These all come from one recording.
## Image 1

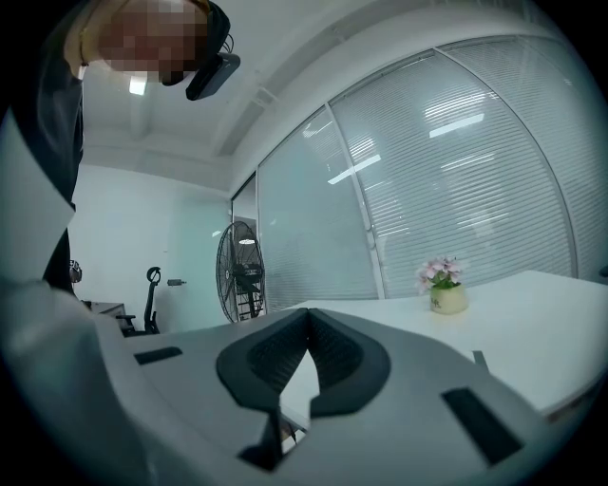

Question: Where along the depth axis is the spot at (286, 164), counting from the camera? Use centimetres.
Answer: 124.8 cm.

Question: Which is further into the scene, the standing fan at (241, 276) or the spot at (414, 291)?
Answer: The standing fan at (241, 276).

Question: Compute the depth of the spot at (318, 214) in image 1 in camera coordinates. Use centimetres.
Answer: 96.9 cm.

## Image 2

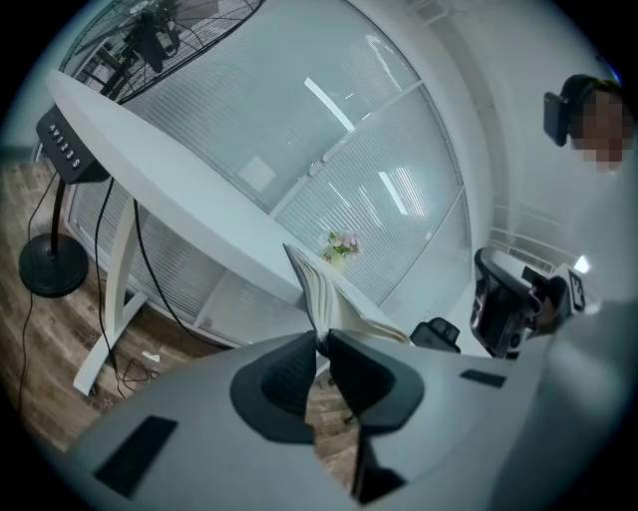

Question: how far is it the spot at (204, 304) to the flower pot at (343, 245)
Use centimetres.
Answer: 78.4 cm.

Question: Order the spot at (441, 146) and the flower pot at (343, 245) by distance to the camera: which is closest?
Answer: The flower pot at (343, 245).

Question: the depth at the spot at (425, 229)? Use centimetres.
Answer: 109.6 cm.

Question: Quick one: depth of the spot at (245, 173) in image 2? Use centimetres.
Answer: 56.7 cm.

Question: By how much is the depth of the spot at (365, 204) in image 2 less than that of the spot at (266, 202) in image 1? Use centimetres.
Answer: 58.8 cm.

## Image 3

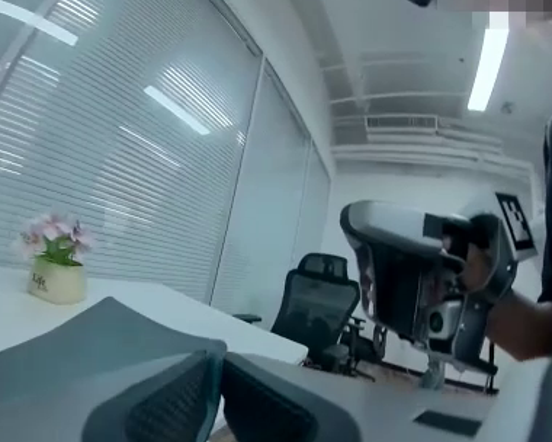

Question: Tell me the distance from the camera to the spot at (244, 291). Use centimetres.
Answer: 136.1 cm.

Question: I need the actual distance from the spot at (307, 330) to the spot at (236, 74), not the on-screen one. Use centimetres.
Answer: 154.9 cm.

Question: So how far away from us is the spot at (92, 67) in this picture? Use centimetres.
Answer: 46.3 cm.

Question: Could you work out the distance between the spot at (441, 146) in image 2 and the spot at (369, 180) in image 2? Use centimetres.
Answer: 89.1 cm.

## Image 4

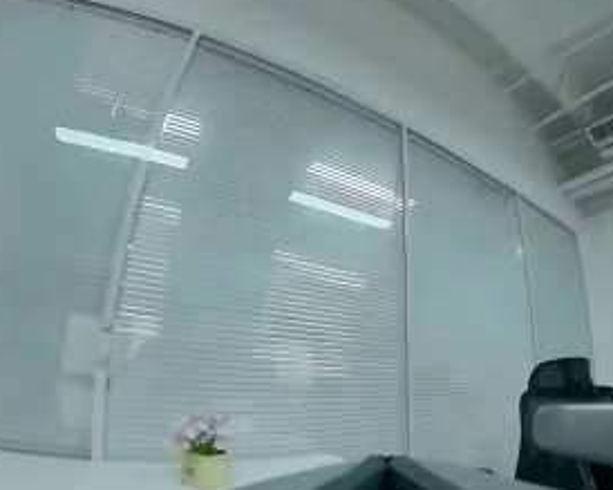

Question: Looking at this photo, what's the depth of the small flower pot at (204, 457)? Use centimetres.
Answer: 67.6 cm.

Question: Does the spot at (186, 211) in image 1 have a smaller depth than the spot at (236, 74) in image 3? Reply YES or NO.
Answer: NO.

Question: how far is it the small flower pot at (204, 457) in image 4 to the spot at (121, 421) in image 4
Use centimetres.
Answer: 33.0 cm.

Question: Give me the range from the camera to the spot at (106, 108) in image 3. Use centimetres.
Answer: 53.1 cm.

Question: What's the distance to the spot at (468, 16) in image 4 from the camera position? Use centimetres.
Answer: 196.1 cm.

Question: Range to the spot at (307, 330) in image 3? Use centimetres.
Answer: 127.1 cm.

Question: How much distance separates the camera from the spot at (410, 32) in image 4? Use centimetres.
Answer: 208.8 cm.

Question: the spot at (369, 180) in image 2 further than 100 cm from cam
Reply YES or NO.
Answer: NO.

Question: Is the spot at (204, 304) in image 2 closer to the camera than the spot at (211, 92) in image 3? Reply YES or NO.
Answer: YES.

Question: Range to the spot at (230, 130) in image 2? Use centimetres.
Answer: 47.2 cm.

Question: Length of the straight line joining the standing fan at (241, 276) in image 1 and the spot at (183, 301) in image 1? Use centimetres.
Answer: 122.9 cm.

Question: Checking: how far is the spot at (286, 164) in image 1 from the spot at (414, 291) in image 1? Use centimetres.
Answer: 136.6 cm.

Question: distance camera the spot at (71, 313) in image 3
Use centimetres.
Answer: 25.5 cm.

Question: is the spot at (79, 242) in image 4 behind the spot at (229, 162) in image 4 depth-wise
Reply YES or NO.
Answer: NO.

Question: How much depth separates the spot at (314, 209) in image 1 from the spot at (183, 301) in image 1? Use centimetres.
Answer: 36.7 cm.

